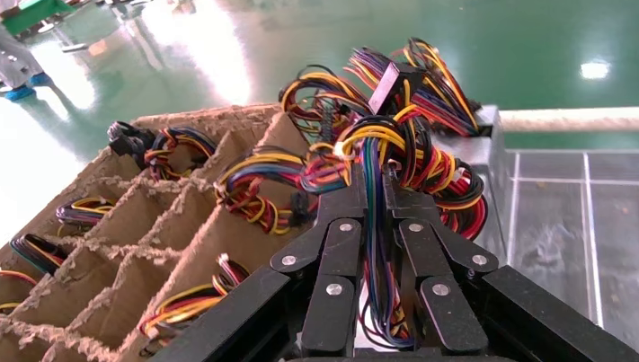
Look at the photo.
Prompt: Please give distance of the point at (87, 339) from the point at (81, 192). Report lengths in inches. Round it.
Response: 9 inches.

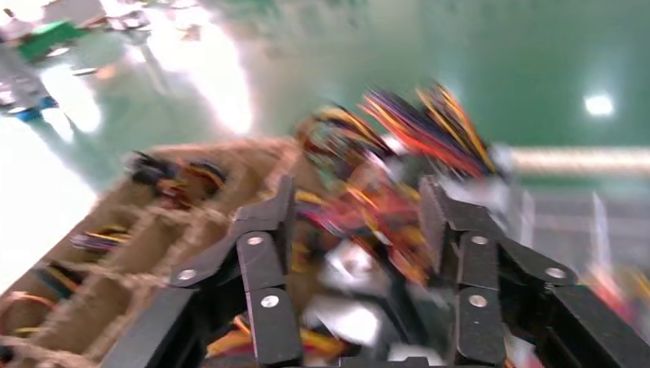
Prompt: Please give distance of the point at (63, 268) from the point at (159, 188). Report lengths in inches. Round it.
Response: 5 inches.

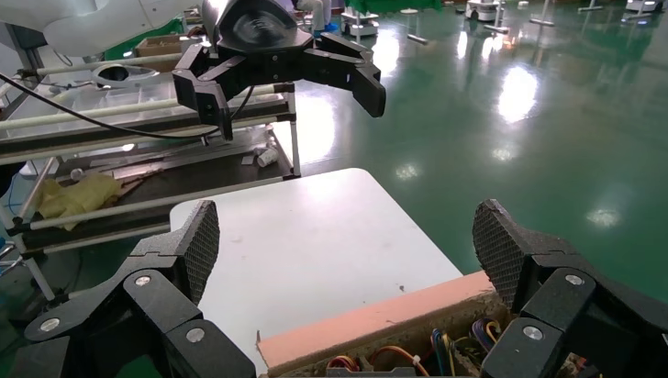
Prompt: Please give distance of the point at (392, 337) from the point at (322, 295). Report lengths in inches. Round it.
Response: 15 inches.

